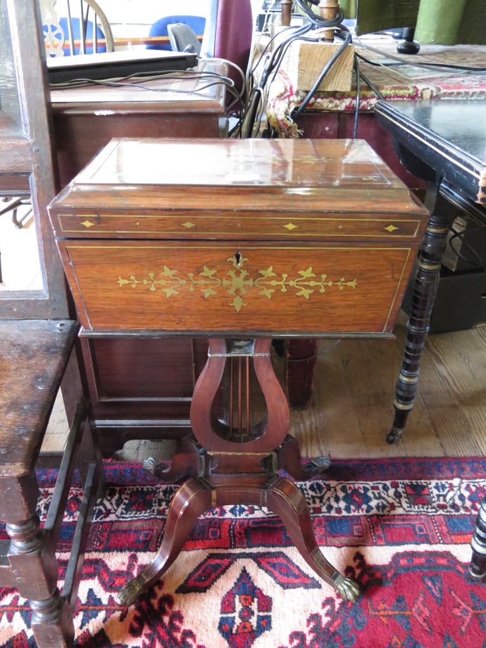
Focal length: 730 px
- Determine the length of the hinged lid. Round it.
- 42 cm
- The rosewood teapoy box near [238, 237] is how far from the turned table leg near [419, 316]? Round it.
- 55 cm
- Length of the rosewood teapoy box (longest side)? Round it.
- 43 cm
